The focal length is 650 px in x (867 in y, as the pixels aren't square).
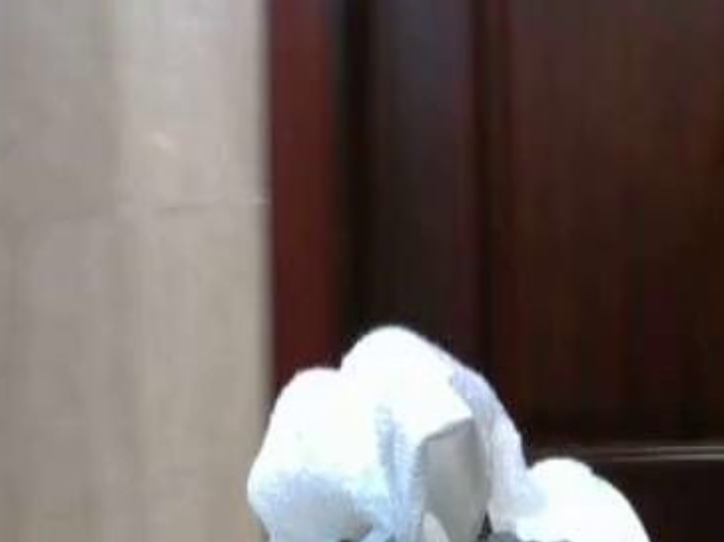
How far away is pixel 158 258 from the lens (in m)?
0.67

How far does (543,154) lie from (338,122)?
21.9 centimetres

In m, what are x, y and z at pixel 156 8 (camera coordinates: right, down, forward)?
(-0.218, -0.208, 0.704)

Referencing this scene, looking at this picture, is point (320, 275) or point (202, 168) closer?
point (320, 275)

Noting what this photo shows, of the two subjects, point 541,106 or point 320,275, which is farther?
point 541,106

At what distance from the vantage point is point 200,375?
647 millimetres

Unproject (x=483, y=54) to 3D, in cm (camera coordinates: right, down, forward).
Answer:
(13.1, -17.5, 70.0)

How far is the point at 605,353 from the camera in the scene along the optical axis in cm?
64.4

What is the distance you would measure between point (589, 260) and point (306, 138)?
0.30 metres

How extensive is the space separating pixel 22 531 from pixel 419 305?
449 mm

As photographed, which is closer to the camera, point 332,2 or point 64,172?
point 332,2

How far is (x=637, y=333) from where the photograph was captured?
25.11 inches

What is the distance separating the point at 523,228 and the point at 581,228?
0.06 meters

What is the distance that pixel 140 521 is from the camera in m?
0.65

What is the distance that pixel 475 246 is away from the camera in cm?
68.5

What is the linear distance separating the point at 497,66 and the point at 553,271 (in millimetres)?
177

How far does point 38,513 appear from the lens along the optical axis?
674 mm

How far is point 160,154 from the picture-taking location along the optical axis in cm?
68.4

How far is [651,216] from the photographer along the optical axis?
64.3 cm

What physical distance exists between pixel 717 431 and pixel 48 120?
739 millimetres

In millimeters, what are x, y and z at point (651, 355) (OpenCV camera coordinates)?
(290, 64, 633)
